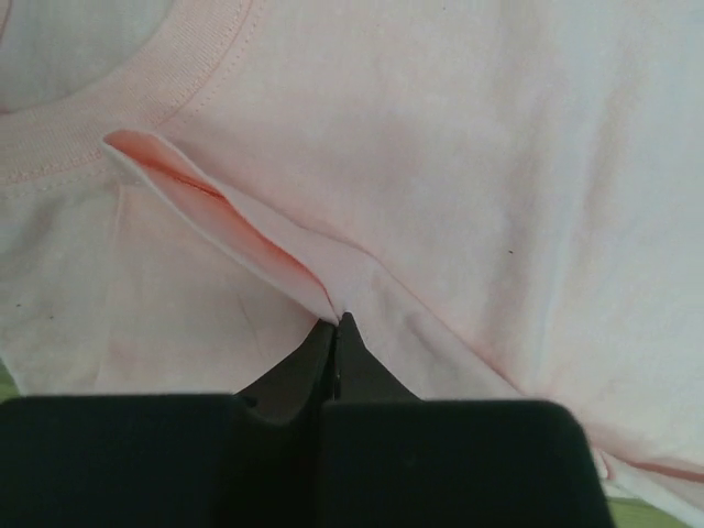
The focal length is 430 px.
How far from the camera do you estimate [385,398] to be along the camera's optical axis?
0.256ft

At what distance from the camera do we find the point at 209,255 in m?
0.15

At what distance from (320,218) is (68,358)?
0.346 feet

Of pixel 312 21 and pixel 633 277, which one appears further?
pixel 633 277

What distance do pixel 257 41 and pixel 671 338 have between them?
0.669 feet

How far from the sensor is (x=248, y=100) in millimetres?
138

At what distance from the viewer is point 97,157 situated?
13.5cm

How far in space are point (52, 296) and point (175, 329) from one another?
1.68 inches

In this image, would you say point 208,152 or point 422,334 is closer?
point 208,152

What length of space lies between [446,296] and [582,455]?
13.6cm

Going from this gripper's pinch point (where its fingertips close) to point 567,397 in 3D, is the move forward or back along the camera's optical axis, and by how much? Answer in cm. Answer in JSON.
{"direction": "forward", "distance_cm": 3.8}

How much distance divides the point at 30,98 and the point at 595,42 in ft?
0.60

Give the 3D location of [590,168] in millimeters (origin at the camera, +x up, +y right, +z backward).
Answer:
(38, 88, -160)

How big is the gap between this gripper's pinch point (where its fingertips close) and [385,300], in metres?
0.02

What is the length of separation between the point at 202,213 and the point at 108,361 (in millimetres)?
67

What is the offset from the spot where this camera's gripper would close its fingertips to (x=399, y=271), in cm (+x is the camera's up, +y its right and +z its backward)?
(1.8, 2.3, -1.2)

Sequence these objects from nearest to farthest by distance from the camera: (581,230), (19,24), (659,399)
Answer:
(19,24) < (581,230) < (659,399)

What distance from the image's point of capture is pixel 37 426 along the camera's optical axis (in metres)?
0.03

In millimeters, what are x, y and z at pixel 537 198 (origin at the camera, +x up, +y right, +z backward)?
(26, 68, -159)

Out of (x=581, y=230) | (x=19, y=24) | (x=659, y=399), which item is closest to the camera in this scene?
(x=19, y=24)

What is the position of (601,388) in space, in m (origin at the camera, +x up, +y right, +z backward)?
(-0.053, 0.109, -0.189)

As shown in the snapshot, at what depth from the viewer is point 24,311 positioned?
14.8 centimetres

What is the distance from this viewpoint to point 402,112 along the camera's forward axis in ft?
0.48

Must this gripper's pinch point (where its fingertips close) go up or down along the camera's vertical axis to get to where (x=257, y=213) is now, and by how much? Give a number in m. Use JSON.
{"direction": "up", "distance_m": 0.038}

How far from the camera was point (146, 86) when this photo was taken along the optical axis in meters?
0.13

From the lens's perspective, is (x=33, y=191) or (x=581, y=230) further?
(x=581, y=230)

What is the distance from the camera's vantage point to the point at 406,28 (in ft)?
0.45
